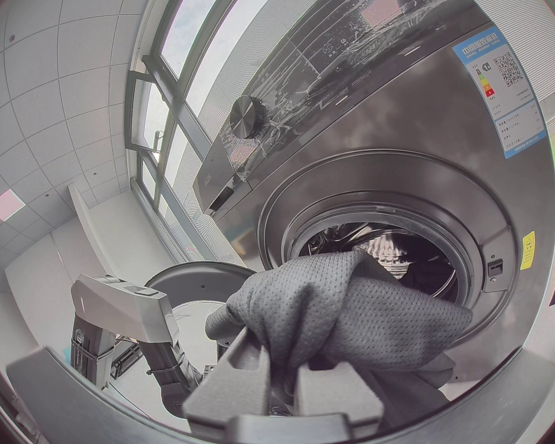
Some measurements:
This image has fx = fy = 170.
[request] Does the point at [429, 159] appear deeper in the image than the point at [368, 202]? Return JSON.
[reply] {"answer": false}
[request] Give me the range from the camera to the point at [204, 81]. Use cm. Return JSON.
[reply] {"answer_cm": 111.5}
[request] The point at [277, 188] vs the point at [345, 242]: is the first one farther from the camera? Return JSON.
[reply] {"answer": false}
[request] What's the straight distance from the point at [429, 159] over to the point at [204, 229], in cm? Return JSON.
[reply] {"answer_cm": 255.8}
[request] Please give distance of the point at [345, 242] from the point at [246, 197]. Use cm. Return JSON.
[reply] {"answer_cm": 44.4}
